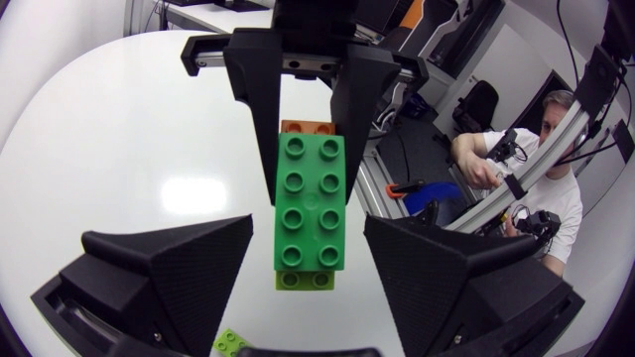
**Question:** I'm about to grab the green brick at (312, 165). How wide is it?
a: 3.2 centimeters b: 1.6 centimeters
**Answer:** a

**Question:** Which of the green brick at (312, 165) and the lime-green brick at (230, 342) is at the greater distance from the camera?
a: the green brick b: the lime-green brick
**Answer:** b

**Question:** Distance between the lime-green brick at (230, 342) and the green brick at (312, 165) please
a: 22.1 centimeters b: 13.5 centimeters
**Answer:** a

